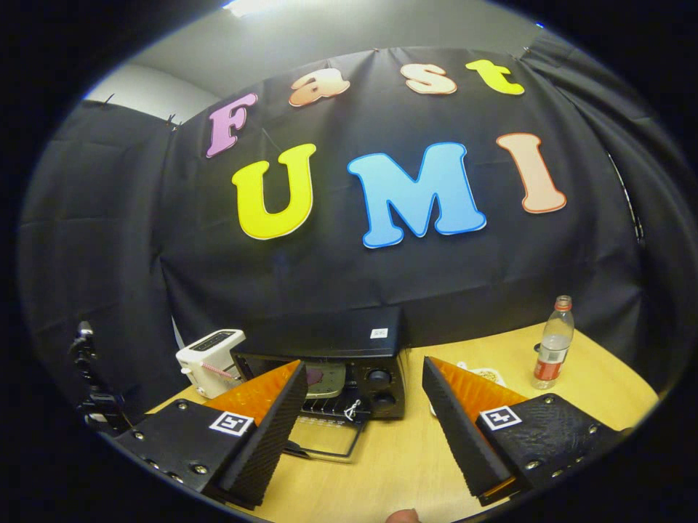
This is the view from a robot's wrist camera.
From the lens, the spot at pixel (x=177, y=181) is about 77.4 cm away.
The depth of the spot at pixel (x=476, y=218) is 53.1 cm.
Measured from the camera, the spot at pixel (x=199, y=240) sits behind the spot at pixel (x=422, y=136) by 21.4 cm.
From the viewpoint of this photo, the spot at pixel (x=506, y=154) is 48.4 cm away.
The spot at pixel (x=354, y=219) is at a depth of 61.8 cm.
The spot at pixel (x=414, y=257) has a depth from the camera of 58.8 cm.
The spot at pixel (x=354, y=219) and the spot at pixel (x=422, y=136) are 33.6 cm apart.
